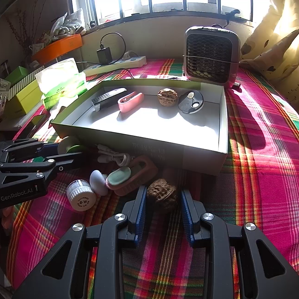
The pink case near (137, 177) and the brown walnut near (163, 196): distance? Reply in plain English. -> Straight line: 0.030 metres.
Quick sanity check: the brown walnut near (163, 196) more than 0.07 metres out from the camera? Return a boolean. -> True
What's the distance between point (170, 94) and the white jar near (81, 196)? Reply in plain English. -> I'd say 0.179 metres.
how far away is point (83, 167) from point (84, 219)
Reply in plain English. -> The distance is about 0.067 metres.
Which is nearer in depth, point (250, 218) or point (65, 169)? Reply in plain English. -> Pretty sure it's point (250, 218).
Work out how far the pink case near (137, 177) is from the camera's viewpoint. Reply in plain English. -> Approximately 0.122 metres.
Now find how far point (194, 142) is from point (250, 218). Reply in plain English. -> Roughly 0.105 metres in a straight line.
